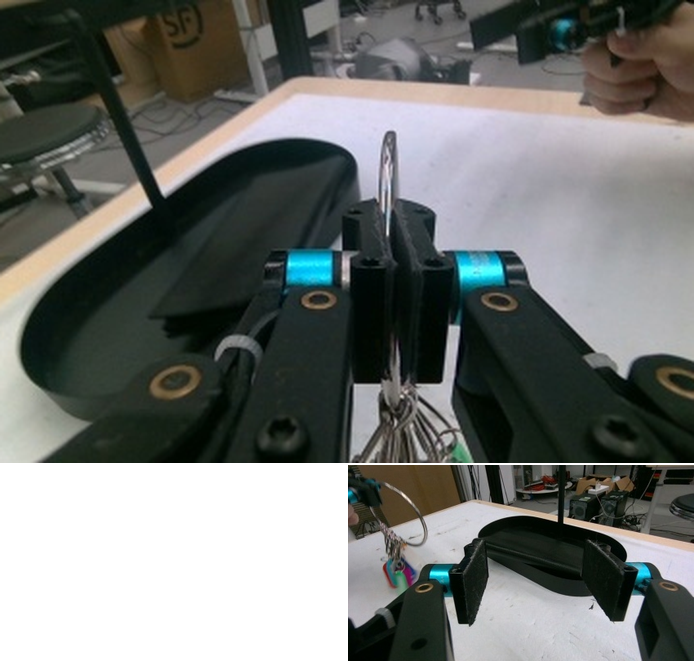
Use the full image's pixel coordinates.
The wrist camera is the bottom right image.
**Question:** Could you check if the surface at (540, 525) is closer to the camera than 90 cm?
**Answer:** yes

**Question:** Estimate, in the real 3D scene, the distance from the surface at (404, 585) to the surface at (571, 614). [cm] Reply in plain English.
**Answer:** The surface at (571, 614) lies at a distance from the surface at (404, 585) of about 26.5 cm.

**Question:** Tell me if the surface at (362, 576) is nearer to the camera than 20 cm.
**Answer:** no

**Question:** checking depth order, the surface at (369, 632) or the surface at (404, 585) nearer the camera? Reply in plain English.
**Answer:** When the surface at (369, 632) and the surface at (404, 585) are compared by distance to the camera, the closer is the surface at (369, 632).

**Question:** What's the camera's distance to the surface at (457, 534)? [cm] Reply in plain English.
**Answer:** The surface at (457, 534) lies at roughly 46.6 cm from the camera.

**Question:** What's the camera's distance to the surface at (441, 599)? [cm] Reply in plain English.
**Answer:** The depth of the surface at (441, 599) is 6.5 cm.

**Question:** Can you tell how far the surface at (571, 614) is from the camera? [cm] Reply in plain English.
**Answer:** The distance between the lens and the surface at (571, 614) is 22.4 cm.

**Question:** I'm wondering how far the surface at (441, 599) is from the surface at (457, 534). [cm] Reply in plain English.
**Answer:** The straight-line distance between the surface at (457, 534) and the surface at (441, 599) is 43.4 cm.

